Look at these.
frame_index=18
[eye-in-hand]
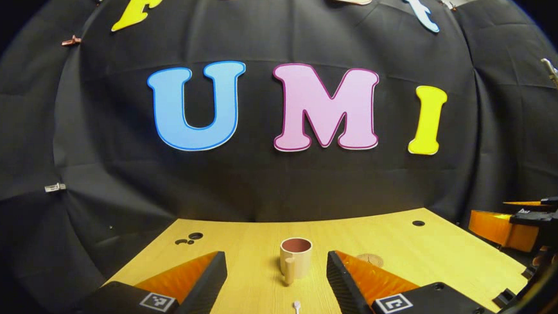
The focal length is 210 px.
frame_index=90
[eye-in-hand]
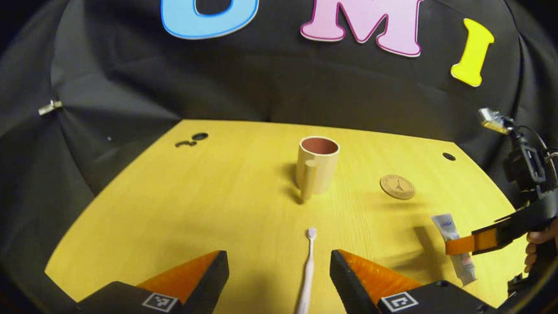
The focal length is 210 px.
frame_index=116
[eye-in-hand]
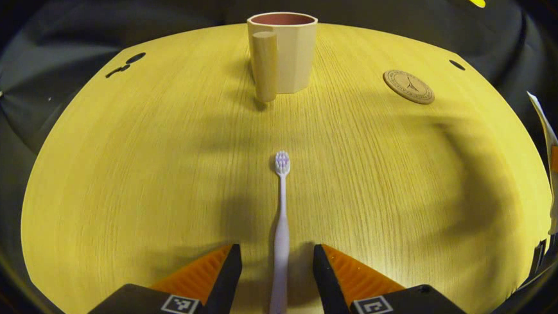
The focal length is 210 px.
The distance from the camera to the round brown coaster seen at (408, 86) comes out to 26.5 cm.
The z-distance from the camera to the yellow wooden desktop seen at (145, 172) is 17.7 cm.
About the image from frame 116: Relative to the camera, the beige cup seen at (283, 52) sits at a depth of 18.7 cm.
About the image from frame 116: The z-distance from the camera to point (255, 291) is 12.1 cm.
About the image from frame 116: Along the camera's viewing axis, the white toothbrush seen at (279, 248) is 13.7 cm out.
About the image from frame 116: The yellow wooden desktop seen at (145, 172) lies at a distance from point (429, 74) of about 50.4 cm.
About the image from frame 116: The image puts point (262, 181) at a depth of 17.5 cm.
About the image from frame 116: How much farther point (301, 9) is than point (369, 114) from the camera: 15.9 cm.
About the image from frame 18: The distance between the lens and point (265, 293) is 36.7 cm.
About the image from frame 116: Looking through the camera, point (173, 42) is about 37.3 cm away.
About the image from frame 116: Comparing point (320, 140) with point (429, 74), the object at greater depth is point (429, 74).
